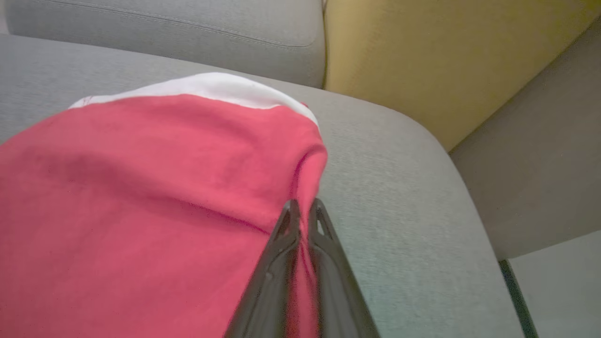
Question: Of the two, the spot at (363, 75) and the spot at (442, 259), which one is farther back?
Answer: the spot at (363, 75)

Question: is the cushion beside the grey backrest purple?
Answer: no, it's yellow

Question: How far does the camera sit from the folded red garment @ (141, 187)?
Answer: 0.145 meters

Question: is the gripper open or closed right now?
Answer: it's closed, pinching some fabric between its tips.

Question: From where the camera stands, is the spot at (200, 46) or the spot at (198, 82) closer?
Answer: the spot at (198, 82)

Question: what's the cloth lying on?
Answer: the grey sofa seat

